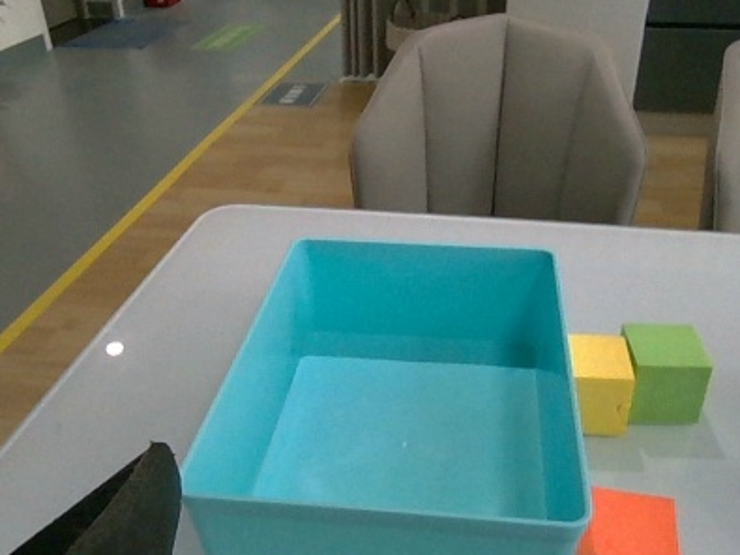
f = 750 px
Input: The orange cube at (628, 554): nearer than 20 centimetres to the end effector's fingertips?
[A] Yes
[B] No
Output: B
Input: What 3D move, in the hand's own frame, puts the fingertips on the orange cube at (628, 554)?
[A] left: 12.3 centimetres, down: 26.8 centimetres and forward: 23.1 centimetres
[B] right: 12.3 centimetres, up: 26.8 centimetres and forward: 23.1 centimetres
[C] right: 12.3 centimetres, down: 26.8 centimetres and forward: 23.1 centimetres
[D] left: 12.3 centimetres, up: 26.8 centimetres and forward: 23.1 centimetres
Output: C
